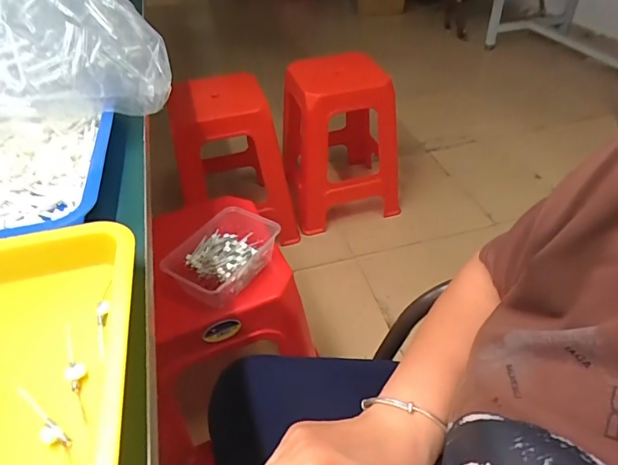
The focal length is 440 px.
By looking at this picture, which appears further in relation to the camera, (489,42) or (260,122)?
(489,42)

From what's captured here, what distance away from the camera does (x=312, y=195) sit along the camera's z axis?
1409 mm

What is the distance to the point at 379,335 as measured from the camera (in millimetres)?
1210

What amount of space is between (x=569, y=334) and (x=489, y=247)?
19.0 centimetres

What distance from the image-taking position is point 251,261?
2.251 ft

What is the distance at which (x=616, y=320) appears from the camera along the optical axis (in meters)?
0.21

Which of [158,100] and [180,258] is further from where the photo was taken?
[180,258]

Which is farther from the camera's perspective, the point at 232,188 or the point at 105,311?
the point at 232,188

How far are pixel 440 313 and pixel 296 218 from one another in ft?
3.55

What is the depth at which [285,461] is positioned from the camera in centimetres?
26.7

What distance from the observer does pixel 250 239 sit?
28.63 inches

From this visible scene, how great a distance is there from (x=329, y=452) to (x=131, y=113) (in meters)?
0.47

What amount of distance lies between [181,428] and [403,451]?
60.8 centimetres

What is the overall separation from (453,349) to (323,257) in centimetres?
100.8

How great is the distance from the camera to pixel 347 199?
4.664 ft

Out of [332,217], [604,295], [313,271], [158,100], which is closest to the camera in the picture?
[604,295]

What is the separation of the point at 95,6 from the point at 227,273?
403 millimetres

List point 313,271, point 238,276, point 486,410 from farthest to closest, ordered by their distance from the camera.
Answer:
point 313,271, point 238,276, point 486,410

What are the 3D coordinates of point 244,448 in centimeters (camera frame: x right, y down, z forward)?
(-7.8, 26.1, 53.5)

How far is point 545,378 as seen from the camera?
0.24 m

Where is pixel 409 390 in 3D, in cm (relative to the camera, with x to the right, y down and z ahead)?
(7.4, 11.6, 32.3)

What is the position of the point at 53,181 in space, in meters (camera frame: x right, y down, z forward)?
(-0.269, -0.053, 0.465)

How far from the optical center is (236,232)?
0.74m
